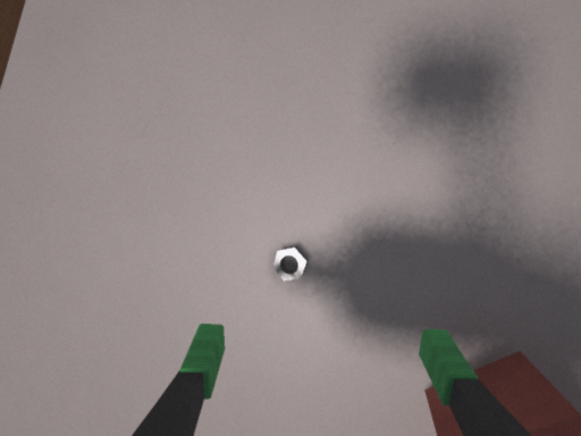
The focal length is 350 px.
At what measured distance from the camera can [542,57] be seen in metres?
0.16

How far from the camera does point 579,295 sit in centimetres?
16.1

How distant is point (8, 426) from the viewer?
0.805 ft

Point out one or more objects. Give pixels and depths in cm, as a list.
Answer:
- nut (284, 269): 18.7 cm

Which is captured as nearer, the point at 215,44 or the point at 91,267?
the point at 215,44

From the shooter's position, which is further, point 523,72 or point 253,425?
point 253,425

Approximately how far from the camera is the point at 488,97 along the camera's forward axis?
164 mm

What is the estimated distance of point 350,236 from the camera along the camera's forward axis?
183 millimetres

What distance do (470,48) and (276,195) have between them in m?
0.12

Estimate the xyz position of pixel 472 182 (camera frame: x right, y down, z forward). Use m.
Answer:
(0.088, -0.017, 0.168)

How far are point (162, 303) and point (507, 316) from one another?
0.616 ft

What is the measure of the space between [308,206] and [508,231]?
9.8cm

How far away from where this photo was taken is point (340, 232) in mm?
184

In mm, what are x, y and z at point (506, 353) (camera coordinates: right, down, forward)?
(106, 66, 169)

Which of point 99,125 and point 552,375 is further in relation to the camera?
point 99,125

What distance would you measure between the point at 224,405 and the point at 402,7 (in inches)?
9.32

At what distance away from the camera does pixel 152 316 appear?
0.699 ft

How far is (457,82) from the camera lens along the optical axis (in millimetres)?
166
